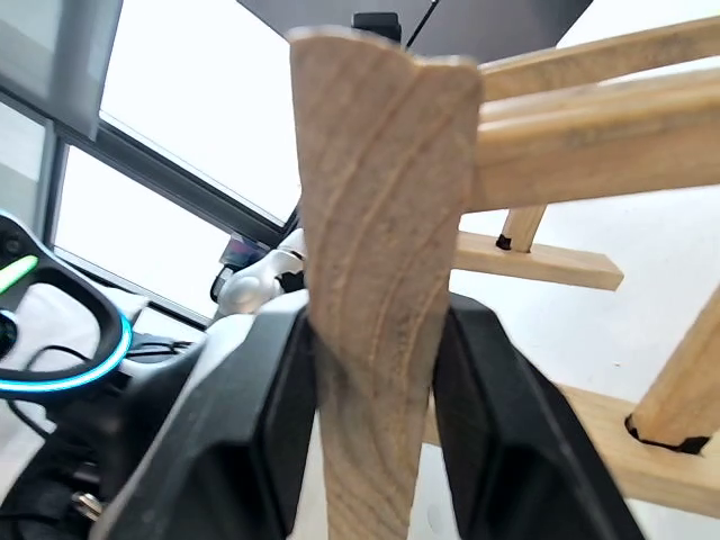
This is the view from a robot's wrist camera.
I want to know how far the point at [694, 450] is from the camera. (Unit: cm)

About 11.1 cm.

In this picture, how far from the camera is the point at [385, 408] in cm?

About 8.2 cm.

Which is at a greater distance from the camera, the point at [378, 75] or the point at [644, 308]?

The point at [644, 308].

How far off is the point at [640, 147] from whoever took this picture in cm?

About 6.5 cm.

